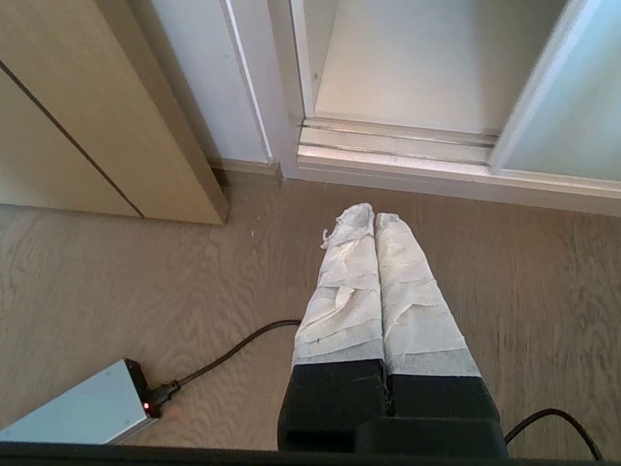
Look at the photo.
Find the depth of the silver box at (x=77, y=408).
Answer:
Approximately 0.634 metres.
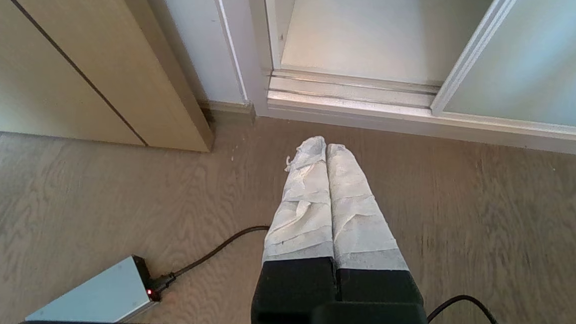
Find the depth of the wooden floor at (x=497, y=219).
Answer:
Approximately 0.711 metres.
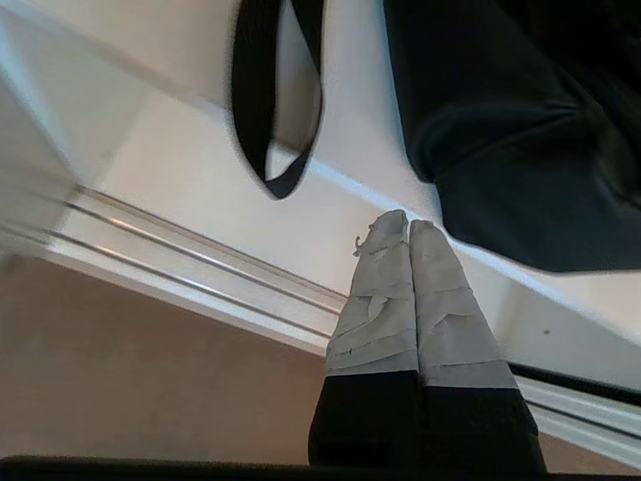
Find the depth of point (x=450, y=44).
Answer:
Approximately 0.207 metres.
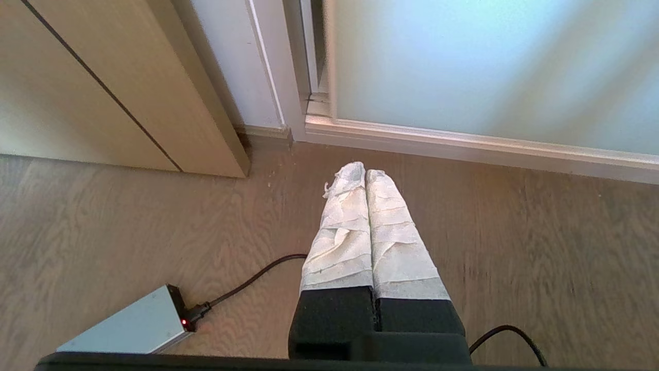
Find the depth of point (x=573, y=98).
Answer:
Approximately 0.600 metres.
